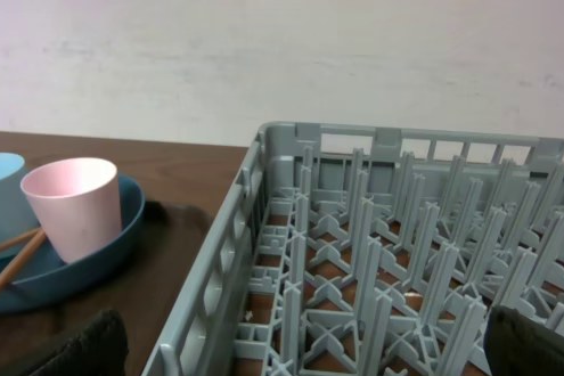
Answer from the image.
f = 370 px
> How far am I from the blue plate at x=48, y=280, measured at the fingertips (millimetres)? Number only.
265
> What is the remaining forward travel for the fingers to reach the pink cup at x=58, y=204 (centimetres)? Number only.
19.2
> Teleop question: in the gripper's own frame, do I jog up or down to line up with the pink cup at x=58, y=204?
down
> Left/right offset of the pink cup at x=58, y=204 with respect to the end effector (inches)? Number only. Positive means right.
-7.5
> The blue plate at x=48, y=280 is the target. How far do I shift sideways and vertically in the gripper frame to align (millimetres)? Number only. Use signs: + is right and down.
(-191, 98)
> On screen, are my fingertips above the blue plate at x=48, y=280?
no
